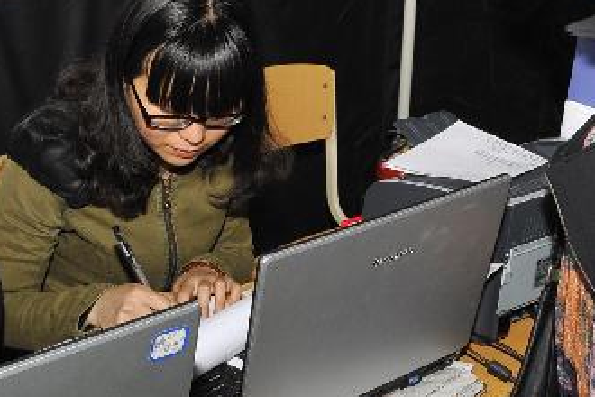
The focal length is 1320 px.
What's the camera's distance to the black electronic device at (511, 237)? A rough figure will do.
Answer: 1.5m.
